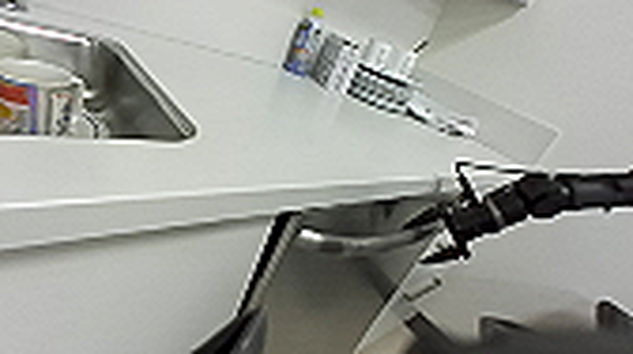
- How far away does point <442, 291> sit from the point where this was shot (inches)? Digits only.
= 57.8
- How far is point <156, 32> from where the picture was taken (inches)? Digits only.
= 32.7
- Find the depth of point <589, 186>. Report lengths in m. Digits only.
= 0.604
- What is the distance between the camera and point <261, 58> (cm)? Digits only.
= 106.1
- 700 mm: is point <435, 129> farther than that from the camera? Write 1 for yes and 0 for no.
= 1
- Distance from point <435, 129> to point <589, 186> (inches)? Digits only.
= 23.6
